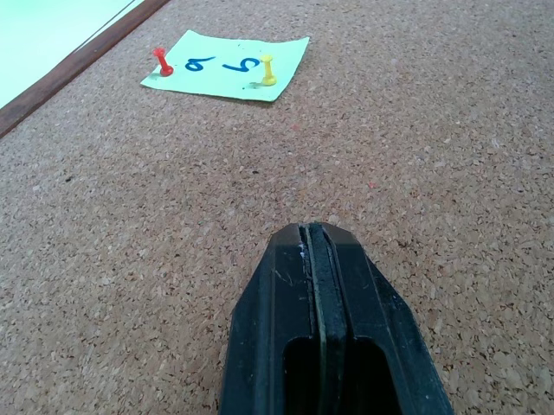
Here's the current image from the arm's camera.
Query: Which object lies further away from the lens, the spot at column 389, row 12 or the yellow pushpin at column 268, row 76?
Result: the spot at column 389, row 12
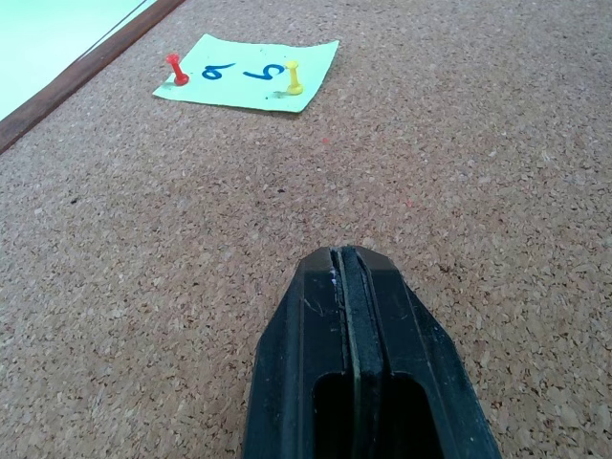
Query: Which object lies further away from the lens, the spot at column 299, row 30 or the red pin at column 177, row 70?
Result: the spot at column 299, row 30
